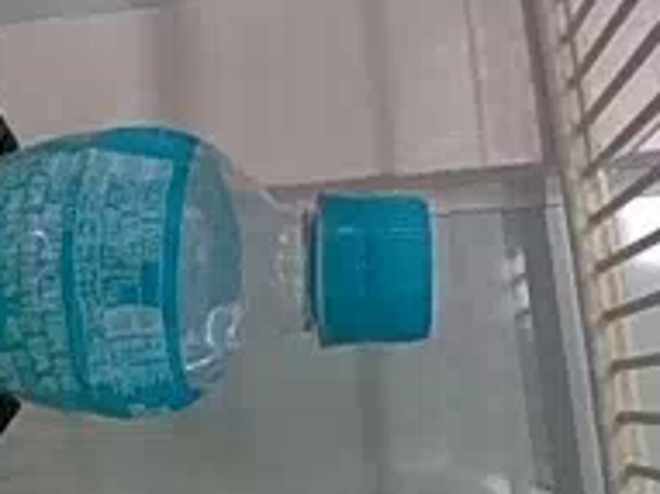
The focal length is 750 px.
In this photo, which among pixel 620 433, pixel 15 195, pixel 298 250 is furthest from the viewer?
pixel 620 433

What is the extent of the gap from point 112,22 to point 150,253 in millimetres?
210

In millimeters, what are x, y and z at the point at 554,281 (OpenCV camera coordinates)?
(84, 13, 295)

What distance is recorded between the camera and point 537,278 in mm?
295

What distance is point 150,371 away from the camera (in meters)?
0.131

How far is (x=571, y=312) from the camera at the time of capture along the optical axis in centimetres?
29.3

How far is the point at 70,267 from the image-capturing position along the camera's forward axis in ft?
0.405

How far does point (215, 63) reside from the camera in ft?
0.989

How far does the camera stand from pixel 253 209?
142mm

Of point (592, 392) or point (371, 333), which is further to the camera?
point (592, 392)

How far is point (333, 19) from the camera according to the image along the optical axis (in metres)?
0.302

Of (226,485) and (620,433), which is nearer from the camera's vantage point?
(620,433)

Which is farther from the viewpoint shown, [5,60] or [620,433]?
[5,60]

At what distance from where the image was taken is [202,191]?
0.133 meters

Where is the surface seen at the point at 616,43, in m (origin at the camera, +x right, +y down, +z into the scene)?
(0.093, -0.067, 0.259)

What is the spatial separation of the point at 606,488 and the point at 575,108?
0.132m

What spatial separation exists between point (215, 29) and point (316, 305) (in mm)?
191

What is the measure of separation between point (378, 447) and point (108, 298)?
0.184 meters

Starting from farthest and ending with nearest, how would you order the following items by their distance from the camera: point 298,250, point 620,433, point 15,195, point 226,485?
point 226,485, point 620,433, point 298,250, point 15,195

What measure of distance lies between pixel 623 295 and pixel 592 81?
7.5cm

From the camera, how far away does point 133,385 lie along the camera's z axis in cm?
13.2

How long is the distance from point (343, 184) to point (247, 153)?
4.0 centimetres

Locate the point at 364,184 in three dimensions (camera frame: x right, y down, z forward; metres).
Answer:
(0.012, -0.024, 0.296)
